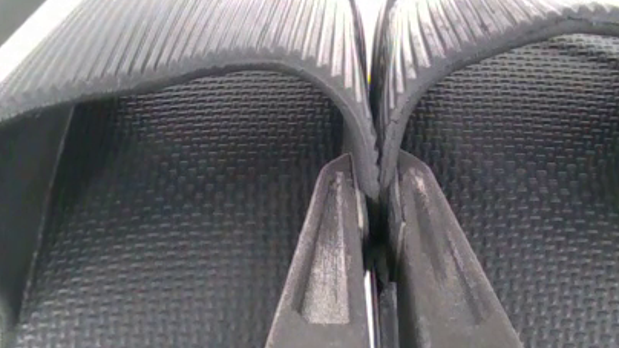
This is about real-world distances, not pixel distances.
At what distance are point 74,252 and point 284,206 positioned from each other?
5.5cm

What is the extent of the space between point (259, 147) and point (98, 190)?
1.75 inches

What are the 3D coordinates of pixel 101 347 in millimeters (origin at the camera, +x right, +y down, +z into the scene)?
(-50, 41, 120)

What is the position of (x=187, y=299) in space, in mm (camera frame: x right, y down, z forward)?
(-30, 31, 123)

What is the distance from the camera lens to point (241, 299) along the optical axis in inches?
4.79

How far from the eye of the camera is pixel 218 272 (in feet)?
0.410

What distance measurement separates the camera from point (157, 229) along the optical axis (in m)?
0.131

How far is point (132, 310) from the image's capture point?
12.4cm

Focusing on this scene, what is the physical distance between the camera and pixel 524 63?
0.459 ft

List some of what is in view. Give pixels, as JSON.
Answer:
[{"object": "black slippers", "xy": [157, 105]}]

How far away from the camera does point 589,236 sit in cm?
12.1

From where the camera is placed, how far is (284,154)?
13.4 centimetres

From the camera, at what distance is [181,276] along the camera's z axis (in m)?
0.126

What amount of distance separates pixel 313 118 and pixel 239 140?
21 mm

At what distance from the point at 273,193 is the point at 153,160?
0.112 ft
